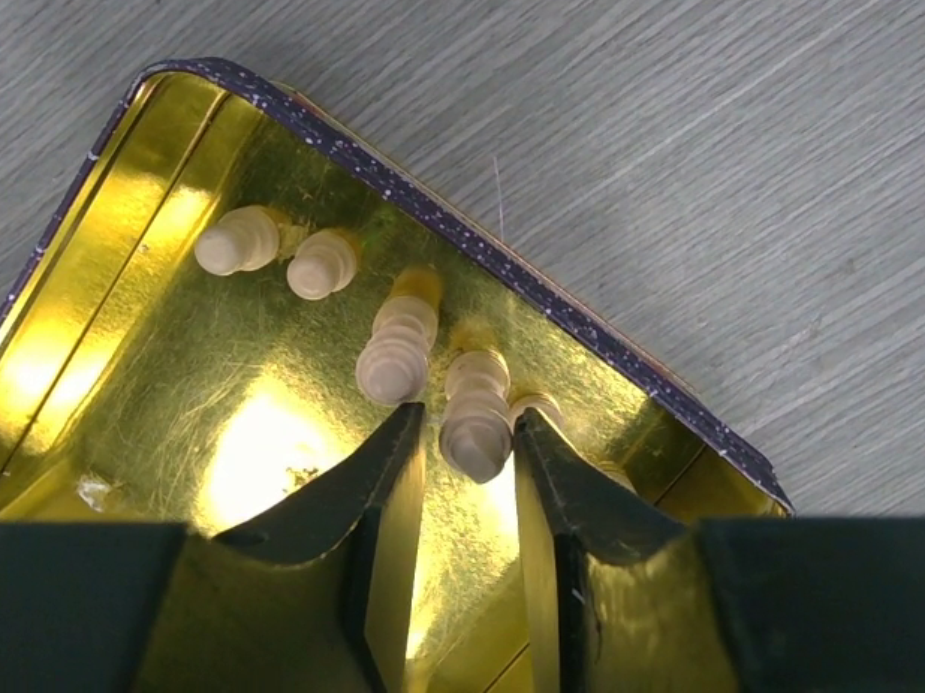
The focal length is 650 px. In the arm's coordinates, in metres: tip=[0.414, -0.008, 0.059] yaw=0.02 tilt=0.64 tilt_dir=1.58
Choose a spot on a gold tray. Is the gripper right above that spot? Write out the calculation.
Gold tray: pixel (157, 401)
Going straight down, the gripper lands at: (465, 420)
Error right in the image ≈ -0.092 m
Error up in the image ≈ -0.009 m, after correcting for the viewing angle (in raw pixels, the point is above the landing spot)
Image right, in the arm's axes = (cos(yaw), sin(yaw)) = (cos(0.02), sin(0.02)) = (1.000, 0.020)
Image up, in the arm's axes = (-sin(yaw), cos(yaw)) = (-0.020, 1.000)
Move = error right × image right + error up × image up = -0.092 × (1.000, 0.020) + (-0.009) × (-0.020, 1.000) = (-0.092, -0.011) m
Target = tip + move = (0.414, -0.008) + (-0.092, -0.011) = (0.322, -0.019) m
Distance to move = √((-0.092)² + (-0.011)²) = 0.093 m
Lined up (within 0.02 m)? 0.093 ≥ 0.02, so no
